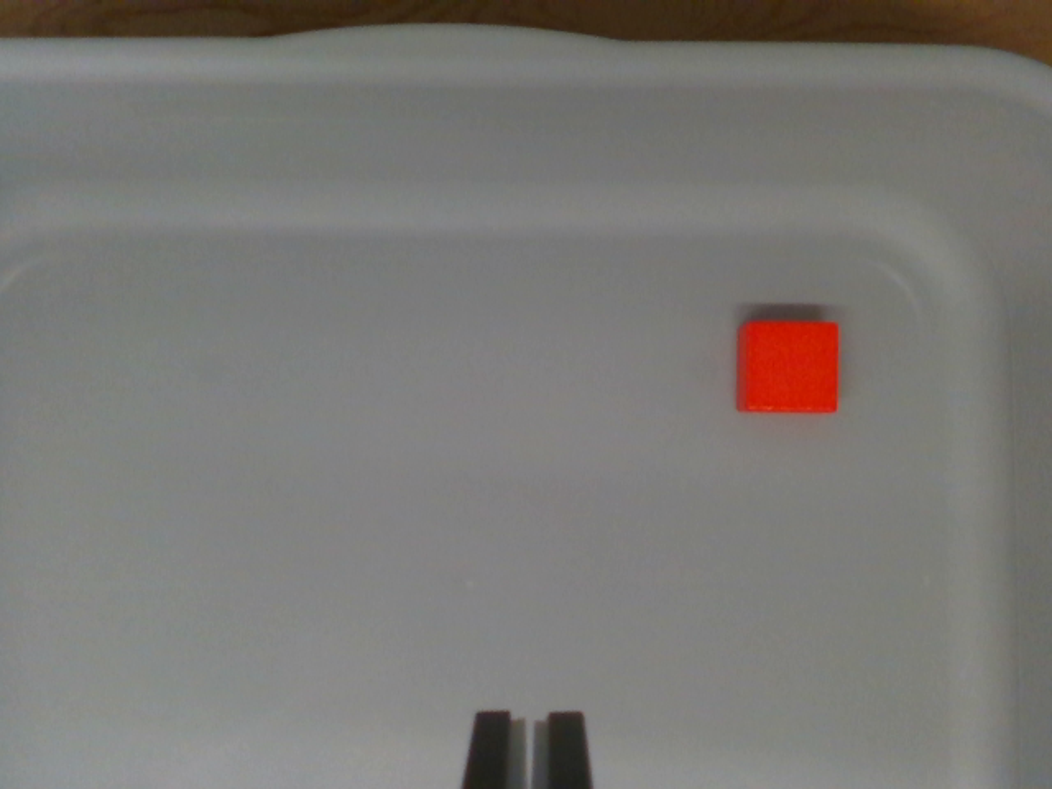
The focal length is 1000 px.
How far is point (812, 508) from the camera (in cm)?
51.0
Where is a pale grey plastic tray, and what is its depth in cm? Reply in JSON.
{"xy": [382, 456], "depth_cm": 50.4}
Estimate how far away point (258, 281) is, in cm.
50.6
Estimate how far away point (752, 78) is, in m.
0.402
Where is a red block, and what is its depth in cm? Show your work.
Pixel: (786, 357)
Opposite edges: (738, 366), (837, 366)
Apparent size = 837 - 738 = 99 px
Actual size ≈ 4.7 cm
Distance = focal length * actual size / apparent size = 1000 * 4.7 / 99 = 47.5 cm
